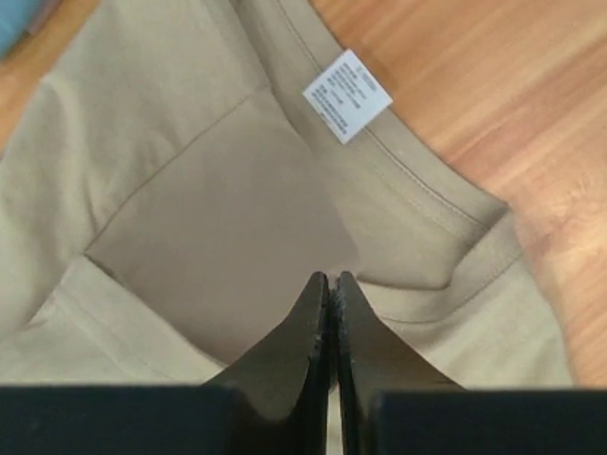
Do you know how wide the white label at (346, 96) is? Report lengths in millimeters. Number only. 29
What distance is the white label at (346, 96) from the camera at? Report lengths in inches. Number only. 10
